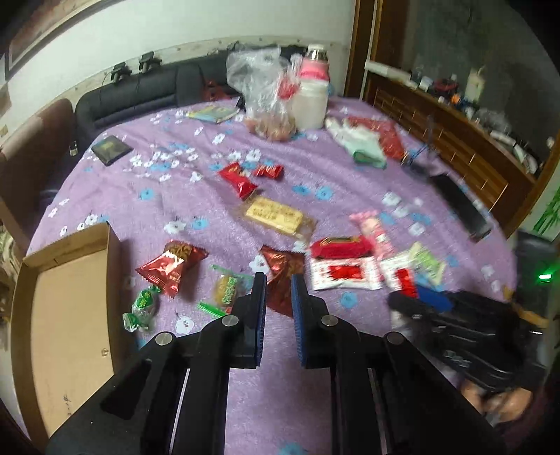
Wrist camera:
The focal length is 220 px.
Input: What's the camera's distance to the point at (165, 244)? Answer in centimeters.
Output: about 23 cm
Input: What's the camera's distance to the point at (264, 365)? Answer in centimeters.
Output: about 16 cm
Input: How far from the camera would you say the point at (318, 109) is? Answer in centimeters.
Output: about 39 cm
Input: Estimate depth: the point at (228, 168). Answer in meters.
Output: about 0.30 m
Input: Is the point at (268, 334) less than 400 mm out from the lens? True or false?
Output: true
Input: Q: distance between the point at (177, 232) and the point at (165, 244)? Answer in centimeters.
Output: about 2 cm
